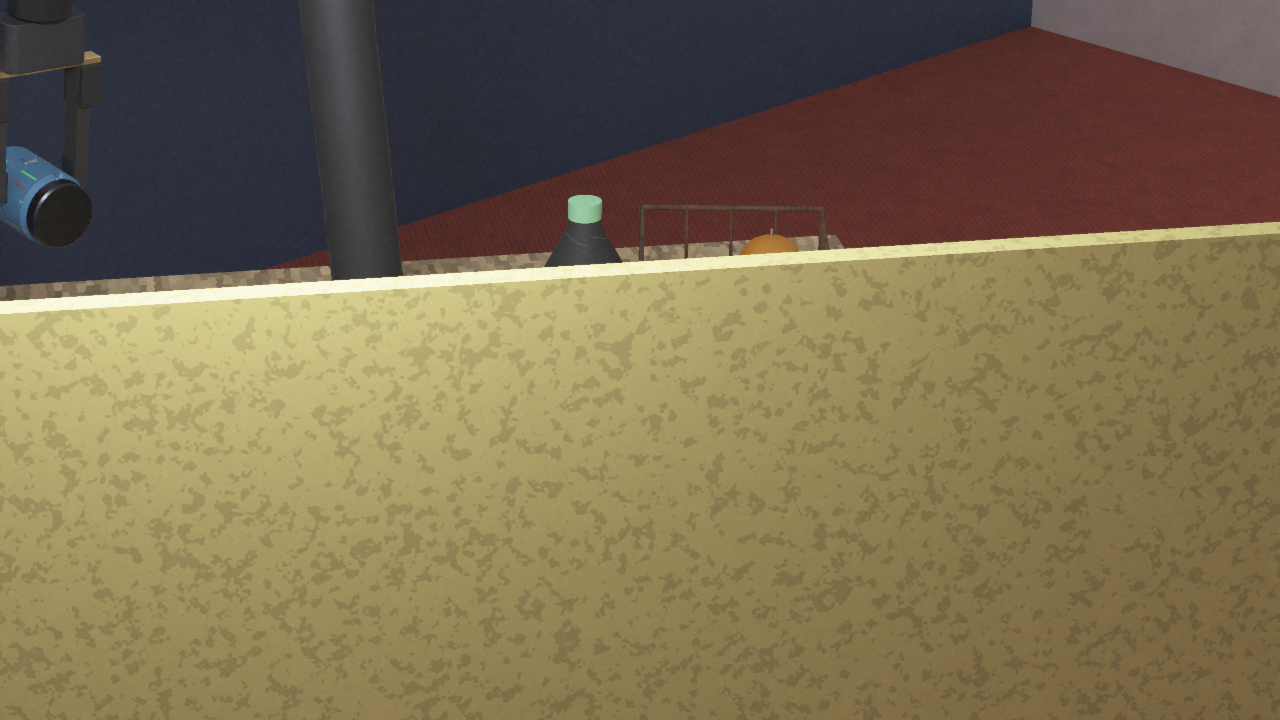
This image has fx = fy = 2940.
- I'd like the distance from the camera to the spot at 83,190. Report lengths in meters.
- ~2.73 metres
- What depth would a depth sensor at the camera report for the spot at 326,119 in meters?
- ~2.38 metres
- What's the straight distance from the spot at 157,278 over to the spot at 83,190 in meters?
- ~0.53 metres
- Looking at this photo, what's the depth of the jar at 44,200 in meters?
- ~2.71 metres
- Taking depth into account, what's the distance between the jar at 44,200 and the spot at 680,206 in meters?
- ~0.81 metres
